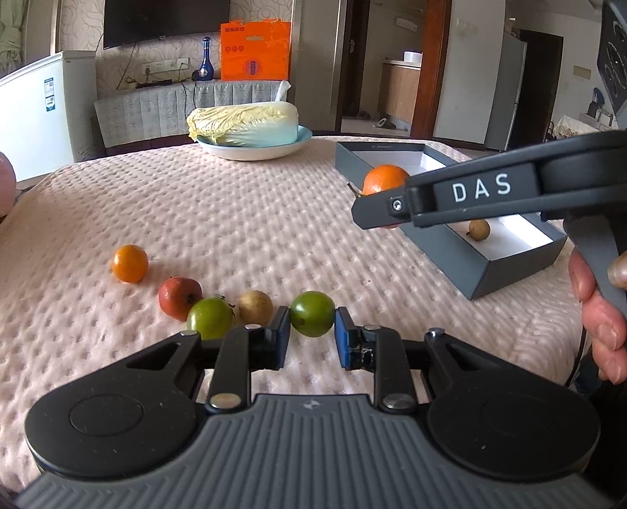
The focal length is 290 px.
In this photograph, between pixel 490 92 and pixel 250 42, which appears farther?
pixel 490 92

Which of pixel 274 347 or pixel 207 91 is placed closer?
pixel 274 347

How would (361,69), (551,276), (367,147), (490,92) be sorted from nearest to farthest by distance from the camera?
1. (551,276)
2. (367,147)
3. (490,92)
4. (361,69)

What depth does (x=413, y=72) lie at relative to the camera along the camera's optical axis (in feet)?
8.65

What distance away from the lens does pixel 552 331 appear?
0.17m

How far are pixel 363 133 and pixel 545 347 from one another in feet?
8.93

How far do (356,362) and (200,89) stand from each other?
176.7cm

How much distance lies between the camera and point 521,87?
2527 millimetres

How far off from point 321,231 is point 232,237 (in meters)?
0.09

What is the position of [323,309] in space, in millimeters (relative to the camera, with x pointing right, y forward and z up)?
(5, 143, -32)

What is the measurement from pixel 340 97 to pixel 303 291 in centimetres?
223.5

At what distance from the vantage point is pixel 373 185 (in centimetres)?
16.6

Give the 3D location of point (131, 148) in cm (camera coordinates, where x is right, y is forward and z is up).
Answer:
(-113.7, 150.7, 60.8)

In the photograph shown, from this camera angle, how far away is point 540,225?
27.7 cm

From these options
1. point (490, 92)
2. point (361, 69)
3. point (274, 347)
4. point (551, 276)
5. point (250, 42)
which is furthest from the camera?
point (361, 69)

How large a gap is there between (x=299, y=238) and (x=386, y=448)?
9.36 inches

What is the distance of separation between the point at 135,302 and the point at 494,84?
3463mm

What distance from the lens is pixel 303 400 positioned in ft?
0.20

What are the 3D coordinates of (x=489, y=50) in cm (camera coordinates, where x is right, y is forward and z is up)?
(180.0, 206.2, 198.6)

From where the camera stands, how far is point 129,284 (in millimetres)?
205

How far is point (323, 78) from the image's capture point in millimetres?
1958

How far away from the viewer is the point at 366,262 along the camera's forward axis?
0.25 m

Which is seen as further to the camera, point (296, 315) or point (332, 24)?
point (332, 24)
